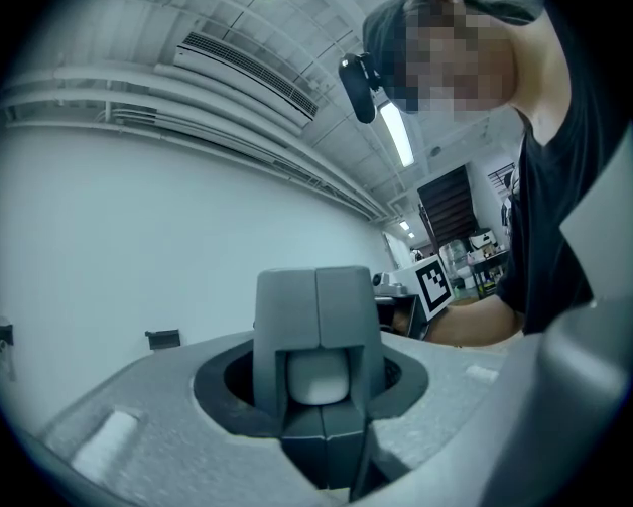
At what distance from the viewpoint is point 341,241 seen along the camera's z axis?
2.242 meters

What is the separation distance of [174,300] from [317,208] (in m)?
1.894

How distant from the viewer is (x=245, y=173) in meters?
1.359

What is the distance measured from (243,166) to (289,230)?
84.5 cm

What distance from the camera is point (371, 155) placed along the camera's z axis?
6.718 ft

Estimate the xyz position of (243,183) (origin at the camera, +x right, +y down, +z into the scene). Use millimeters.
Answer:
(-699, -669, 1300)

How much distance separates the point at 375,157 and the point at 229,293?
2.633 m

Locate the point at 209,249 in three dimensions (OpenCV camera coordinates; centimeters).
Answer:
(-72.0, -2.6, 89.7)

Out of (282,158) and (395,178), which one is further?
(395,178)

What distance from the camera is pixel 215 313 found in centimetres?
78.6

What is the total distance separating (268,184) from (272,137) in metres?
0.501

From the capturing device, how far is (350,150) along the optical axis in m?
1.896

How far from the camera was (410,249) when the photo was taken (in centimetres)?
508.6

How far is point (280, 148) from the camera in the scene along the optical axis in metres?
1.293

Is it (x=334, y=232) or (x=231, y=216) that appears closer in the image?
(x=231, y=216)

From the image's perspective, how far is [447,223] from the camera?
3343 millimetres

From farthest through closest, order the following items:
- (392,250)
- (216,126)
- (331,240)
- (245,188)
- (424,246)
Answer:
1. (424,246)
2. (392,250)
3. (331,240)
4. (245,188)
5. (216,126)

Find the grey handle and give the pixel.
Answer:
[317,299]
